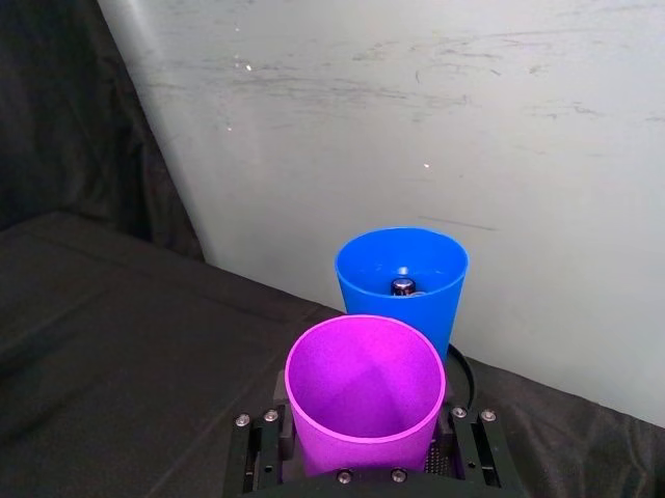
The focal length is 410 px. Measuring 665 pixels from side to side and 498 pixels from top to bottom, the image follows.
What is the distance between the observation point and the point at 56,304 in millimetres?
499

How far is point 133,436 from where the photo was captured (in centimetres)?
33.5

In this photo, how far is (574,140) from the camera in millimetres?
494

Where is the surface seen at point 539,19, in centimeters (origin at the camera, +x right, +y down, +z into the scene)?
(23.0, -25.6, 44.9)

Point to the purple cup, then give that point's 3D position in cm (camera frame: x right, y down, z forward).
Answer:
(364, 383), at (1.1, 4.7, 14.5)

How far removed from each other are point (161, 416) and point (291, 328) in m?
0.140

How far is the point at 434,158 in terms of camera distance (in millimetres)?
605

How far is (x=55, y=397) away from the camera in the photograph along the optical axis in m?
0.378

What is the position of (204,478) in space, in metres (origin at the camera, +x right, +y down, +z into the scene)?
(-0.094, 0.168, 0.298)

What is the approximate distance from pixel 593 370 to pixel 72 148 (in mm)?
989

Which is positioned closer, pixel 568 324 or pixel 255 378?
pixel 255 378

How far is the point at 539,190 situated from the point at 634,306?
213mm

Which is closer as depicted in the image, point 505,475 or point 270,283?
point 505,475

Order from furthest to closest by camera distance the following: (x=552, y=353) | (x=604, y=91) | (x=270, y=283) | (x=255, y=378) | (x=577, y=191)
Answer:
(x=270, y=283) > (x=552, y=353) > (x=577, y=191) > (x=604, y=91) > (x=255, y=378)

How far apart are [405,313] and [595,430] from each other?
21.6 centimetres

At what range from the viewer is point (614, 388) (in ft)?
2.146

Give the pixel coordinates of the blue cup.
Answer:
[401,297]

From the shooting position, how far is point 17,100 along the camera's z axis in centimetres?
67.1

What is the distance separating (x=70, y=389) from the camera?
0.384 meters
